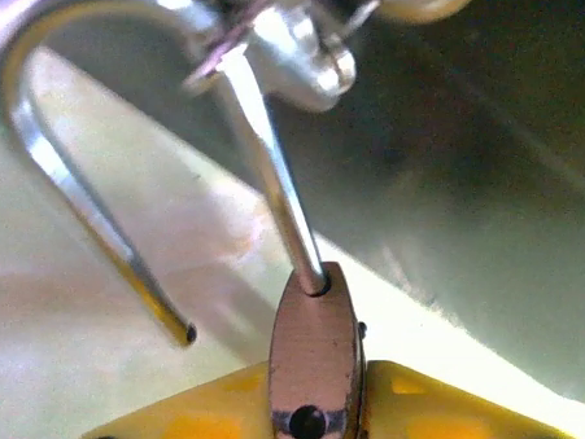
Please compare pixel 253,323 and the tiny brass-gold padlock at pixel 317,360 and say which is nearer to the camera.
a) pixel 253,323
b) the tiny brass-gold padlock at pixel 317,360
b) the tiny brass-gold padlock at pixel 317,360
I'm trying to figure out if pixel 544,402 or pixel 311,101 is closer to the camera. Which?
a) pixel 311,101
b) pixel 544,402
a) pixel 311,101
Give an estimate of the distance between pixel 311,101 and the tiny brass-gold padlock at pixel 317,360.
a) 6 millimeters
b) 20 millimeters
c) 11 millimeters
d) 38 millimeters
d) 38 millimeters
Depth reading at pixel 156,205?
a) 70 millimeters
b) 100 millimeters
b) 100 millimeters
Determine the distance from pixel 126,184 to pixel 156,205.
7 millimeters
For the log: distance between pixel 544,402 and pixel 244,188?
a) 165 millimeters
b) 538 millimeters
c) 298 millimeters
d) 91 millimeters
d) 91 millimeters
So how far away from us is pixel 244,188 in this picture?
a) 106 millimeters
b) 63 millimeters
a) 106 millimeters
